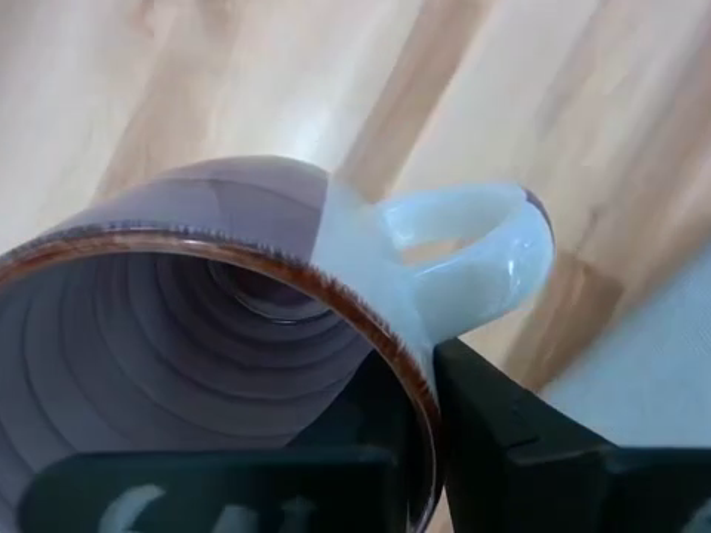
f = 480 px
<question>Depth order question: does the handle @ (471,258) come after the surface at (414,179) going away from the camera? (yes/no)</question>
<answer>no</answer>
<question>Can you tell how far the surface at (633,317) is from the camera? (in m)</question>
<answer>Maybe 0.236 metres.</answer>
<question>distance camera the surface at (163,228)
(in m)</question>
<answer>That's 0.068 metres.</answer>
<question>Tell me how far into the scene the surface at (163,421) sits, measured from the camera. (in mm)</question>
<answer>Close to 122 millimetres.</answer>
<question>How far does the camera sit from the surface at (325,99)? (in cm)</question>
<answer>It's about 23.7 centimetres away.</answer>
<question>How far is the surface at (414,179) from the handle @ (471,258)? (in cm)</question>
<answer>Somewhere around 14.4 centimetres.</answer>
